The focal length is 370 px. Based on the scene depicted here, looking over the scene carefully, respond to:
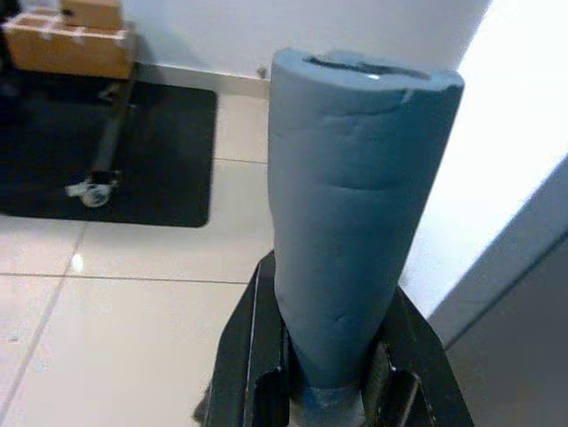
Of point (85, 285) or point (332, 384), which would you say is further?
point (85, 285)

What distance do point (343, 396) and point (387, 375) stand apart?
15mm

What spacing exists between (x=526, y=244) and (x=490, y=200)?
0.161 feet

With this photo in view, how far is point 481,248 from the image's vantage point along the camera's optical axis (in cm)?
28.8

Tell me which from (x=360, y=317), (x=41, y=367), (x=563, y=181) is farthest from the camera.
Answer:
(x=41, y=367)

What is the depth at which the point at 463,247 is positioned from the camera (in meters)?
0.308

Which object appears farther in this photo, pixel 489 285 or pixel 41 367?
pixel 41 367

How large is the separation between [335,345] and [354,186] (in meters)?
0.030

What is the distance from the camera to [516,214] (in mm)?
260

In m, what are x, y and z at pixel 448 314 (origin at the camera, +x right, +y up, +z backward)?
(0.161, -0.099, -0.358)

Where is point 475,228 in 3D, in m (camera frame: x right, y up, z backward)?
(0.154, -0.012, -0.293)

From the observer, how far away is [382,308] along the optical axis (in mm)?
64

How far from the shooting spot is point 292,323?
0.065 metres

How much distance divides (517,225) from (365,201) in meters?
0.270

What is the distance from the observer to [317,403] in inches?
2.99

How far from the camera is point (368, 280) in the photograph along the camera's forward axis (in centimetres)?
5.8

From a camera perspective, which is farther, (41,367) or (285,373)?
(41,367)

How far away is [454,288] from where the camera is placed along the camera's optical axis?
0.326 m

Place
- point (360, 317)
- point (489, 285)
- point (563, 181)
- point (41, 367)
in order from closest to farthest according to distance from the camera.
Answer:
point (360, 317) → point (563, 181) → point (489, 285) → point (41, 367)

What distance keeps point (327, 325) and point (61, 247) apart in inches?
45.24

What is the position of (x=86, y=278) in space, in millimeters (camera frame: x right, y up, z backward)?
(-524, -171, -969)

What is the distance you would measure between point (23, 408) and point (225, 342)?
943mm

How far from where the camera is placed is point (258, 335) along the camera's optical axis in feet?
0.222
